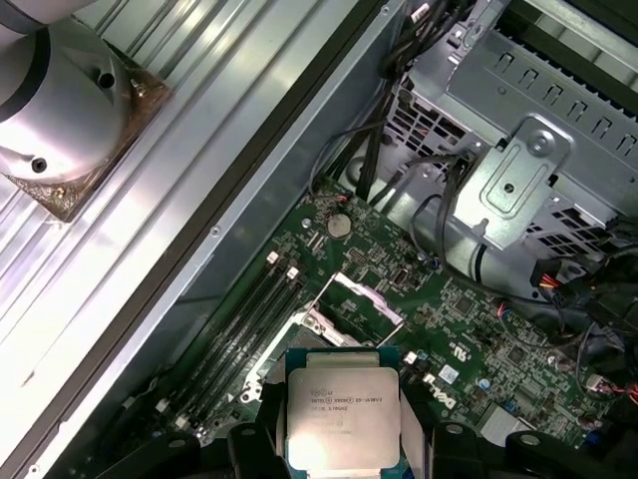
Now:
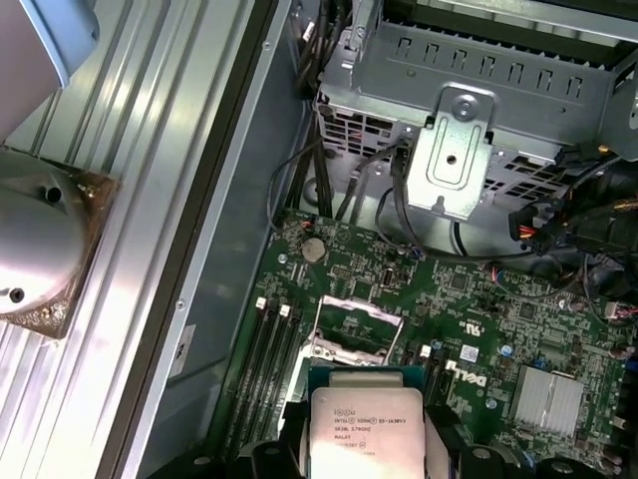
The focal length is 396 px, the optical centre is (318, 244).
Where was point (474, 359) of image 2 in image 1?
[450, 381]
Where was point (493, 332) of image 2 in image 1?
[478, 363]
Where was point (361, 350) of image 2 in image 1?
[350, 335]
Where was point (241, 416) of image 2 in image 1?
[215, 356]
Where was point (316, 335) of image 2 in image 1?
[313, 307]
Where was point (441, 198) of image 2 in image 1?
[485, 220]
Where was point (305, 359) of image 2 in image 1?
[294, 325]
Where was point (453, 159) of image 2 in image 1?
[510, 188]
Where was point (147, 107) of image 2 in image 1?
[224, 28]
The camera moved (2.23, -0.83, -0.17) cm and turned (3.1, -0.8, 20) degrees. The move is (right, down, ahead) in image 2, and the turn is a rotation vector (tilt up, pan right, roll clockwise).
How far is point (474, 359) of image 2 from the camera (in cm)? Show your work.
In image 1: (450, 381)
Lens distortion: small
With the camera's turn undone = (450, 381) rotated by (-3.1, 0.8, -20) degrees = (502, 350)
Parallax in x = 502 - 474 = 28 px
Pixels from centre = 502 - 318 = 184 px
Depth = (focal length * move right - pixels from centre * move ahead) / parallax = (396 * 2.23 - 184 * (-0.17)) / 28 = (883.08 - (-31.28)) / 28 = 914.36 / 28 = 32.7 cm
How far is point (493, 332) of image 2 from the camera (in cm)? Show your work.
In image 1: (478, 363)
Lens distortion: small
With the camera's turn undone = (478, 363) rotated by (-3.1, 0.8, -20) degrees = (522, 322)
Parallax in x = 522 - 493 = 29 px
Pixels from centre = 522 - 318 = 204 px
Depth = (focal length * move right - pixels from centre * move ahead) / parallax = (396 * 2.23 - 204 * (-0.17)) / 29 = (883.08 - (-34.68)) / 29 = 917.76 / 29 = 31.6 cm
